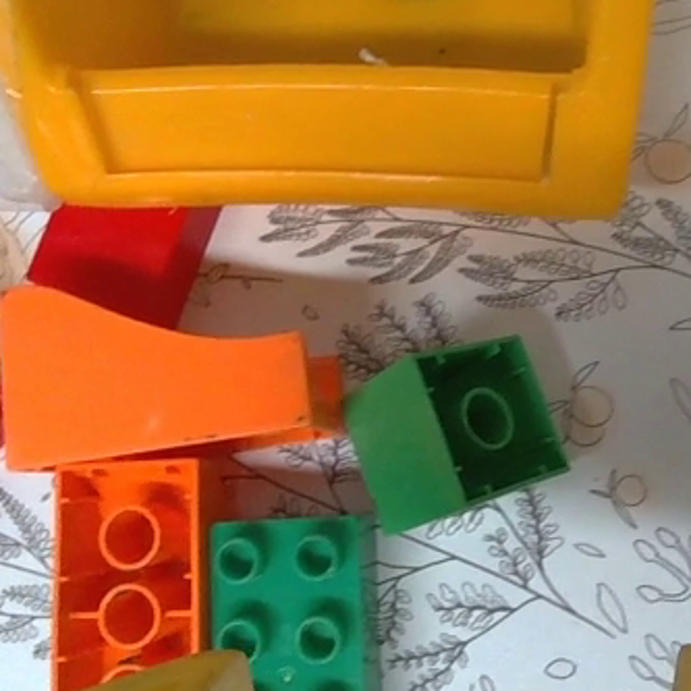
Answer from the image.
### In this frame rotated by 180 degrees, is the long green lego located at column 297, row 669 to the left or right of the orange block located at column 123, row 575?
Left.

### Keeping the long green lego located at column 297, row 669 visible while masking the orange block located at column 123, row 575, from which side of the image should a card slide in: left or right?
Left.

